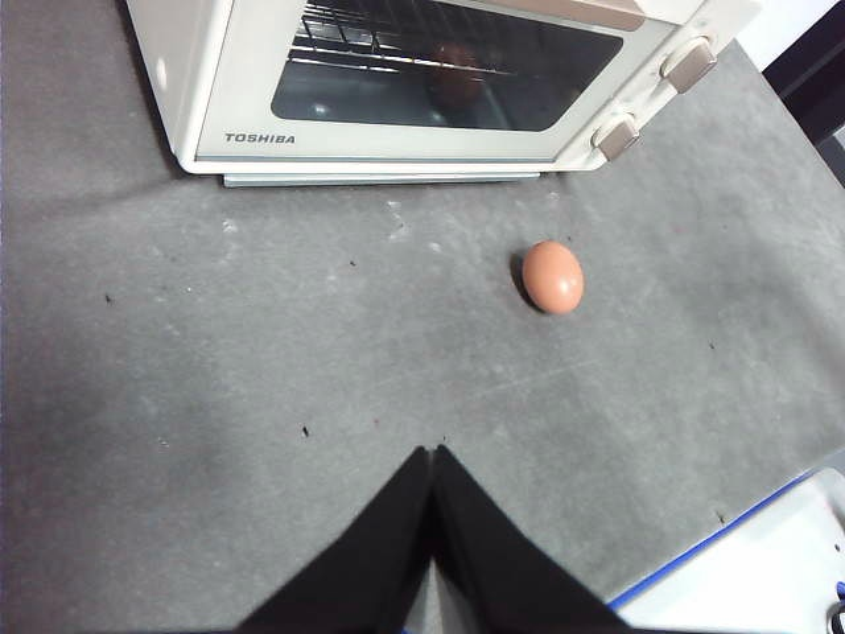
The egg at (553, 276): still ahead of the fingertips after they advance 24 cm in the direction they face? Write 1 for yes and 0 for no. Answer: 1
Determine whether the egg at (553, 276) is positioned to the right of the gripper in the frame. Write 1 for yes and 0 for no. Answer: 1
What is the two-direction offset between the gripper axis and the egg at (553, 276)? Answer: right by 9.0 cm, down by 5.8 cm
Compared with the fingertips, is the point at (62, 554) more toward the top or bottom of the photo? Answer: bottom
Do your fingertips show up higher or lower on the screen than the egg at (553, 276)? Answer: lower
